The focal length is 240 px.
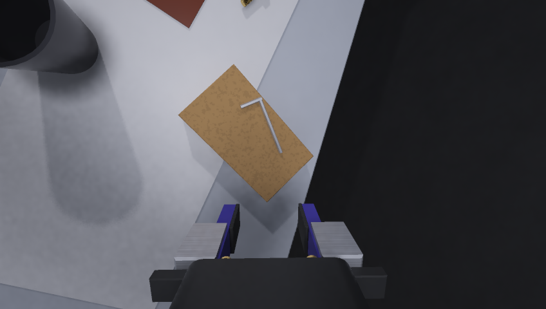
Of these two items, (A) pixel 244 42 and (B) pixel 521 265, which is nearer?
(A) pixel 244 42

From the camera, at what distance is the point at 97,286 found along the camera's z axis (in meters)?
0.279

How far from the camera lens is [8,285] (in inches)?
10.20

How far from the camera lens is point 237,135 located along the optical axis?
261 mm

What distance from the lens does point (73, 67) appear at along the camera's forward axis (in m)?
0.218

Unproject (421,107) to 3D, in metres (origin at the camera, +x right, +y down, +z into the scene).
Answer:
(0.337, -0.106, 0.550)

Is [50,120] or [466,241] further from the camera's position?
[466,241]

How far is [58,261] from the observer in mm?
265

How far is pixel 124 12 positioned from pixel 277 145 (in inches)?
8.20

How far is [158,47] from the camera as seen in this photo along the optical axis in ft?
0.851

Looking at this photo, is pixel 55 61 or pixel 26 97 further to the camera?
pixel 26 97

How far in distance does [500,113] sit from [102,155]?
57.7 cm

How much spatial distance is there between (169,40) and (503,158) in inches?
19.76

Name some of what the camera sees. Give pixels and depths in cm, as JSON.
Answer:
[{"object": "box", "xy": [246, 134], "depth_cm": 26.3}, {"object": "cup", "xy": [58, 44], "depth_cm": 17.3}, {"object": "hex key", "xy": [267, 119], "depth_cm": 26.2}]

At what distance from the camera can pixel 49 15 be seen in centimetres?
22.5

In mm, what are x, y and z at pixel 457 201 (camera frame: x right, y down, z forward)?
(325, 82, 426)

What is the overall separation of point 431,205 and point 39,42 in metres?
0.617

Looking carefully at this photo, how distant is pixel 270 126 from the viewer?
0.264 m
